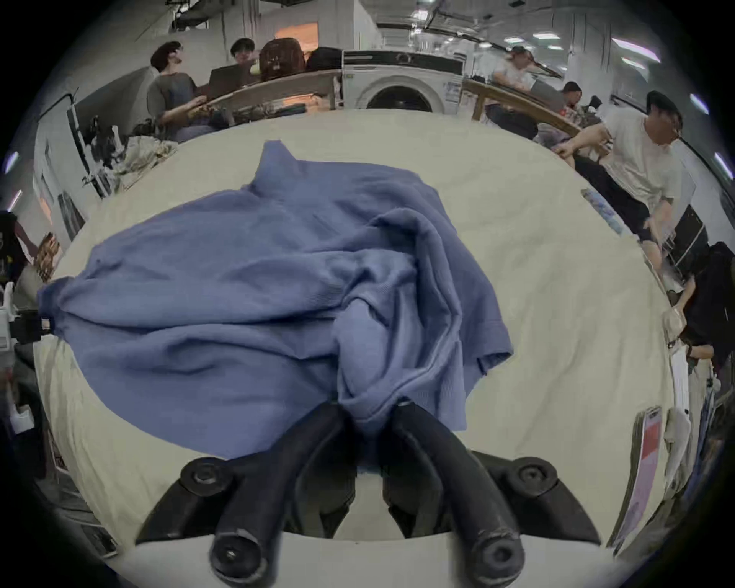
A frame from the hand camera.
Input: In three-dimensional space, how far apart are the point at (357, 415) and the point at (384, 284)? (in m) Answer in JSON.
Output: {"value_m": 0.067}
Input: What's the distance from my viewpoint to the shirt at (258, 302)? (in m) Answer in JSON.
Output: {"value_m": 0.116}
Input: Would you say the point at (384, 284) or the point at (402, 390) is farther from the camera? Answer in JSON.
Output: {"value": "point at (384, 284)"}
